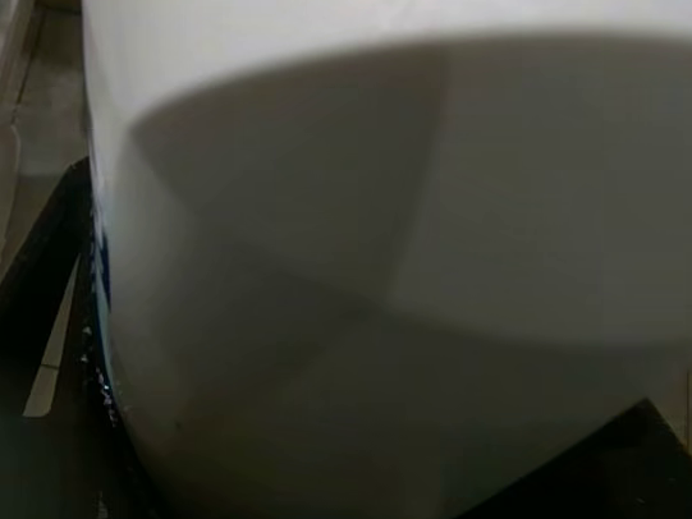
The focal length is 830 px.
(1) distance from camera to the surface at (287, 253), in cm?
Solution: About 5.3 cm
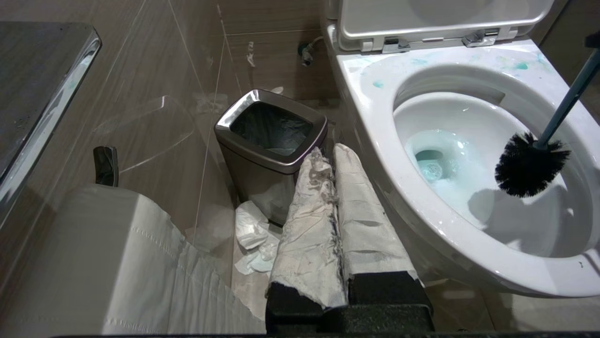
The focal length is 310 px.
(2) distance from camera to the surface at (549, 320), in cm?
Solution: About 72.5 cm
